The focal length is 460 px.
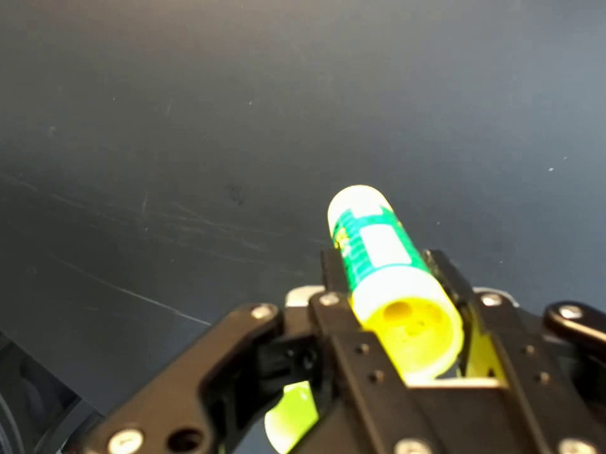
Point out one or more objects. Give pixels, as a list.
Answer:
- mug (291, 419)

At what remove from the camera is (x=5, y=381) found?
62.5 centimetres

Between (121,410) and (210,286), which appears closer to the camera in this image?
(121,410)

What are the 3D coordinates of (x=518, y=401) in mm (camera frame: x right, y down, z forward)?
(38, 31, 82)

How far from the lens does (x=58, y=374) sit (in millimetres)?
462

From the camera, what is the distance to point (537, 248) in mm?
386

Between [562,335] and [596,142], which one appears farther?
[596,142]

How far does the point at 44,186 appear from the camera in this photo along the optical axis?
398 millimetres

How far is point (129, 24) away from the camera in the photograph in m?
0.349

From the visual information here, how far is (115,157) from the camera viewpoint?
38.5 centimetres

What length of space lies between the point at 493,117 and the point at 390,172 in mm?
87

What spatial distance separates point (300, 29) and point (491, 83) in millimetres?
147

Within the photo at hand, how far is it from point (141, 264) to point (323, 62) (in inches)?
9.28

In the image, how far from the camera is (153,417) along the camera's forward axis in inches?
3.32

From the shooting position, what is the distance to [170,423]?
0.083 meters

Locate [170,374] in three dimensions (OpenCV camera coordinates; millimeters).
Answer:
(-28, 31, 96)

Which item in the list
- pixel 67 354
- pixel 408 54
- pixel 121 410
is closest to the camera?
pixel 121 410

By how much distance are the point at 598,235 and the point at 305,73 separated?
0.886 ft
